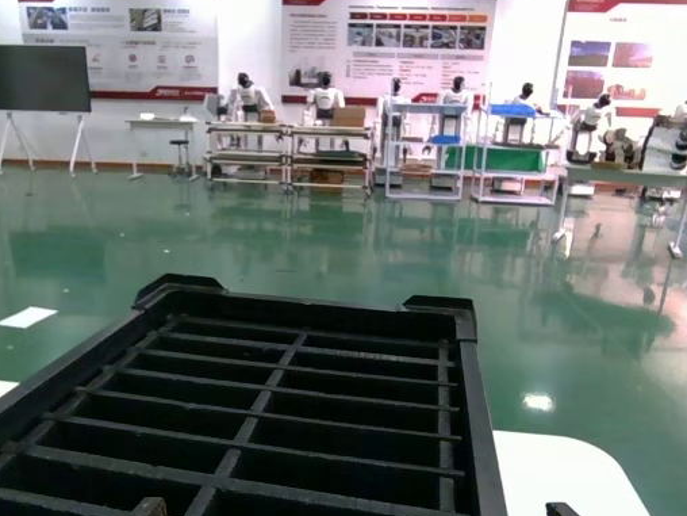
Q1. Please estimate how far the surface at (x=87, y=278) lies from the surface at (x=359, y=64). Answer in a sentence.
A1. distance from the surface at (x=87, y=278) to the surface at (x=359, y=64) is roughly 431 cm

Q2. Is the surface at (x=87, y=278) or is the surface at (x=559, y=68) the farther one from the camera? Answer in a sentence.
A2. Between the surface at (x=87, y=278) and the surface at (x=559, y=68), the object deeper in the scene is the surface at (x=559, y=68).

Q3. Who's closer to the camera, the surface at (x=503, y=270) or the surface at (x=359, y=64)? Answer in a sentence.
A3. Measured from the camera, the closer of the surface at (x=503, y=270) and the surface at (x=359, y=64) is the surface at (x=503, y=270).

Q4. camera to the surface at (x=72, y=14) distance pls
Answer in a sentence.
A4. The picture puts the surface at (x=72, y=14) at a depth of 642 cm.

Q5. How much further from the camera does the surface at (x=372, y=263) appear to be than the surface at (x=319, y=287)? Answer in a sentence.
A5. Subtracting the depth of the surface at (x=319, y=287) from that of the surface at (x=372, y=263) gives 51 cm.

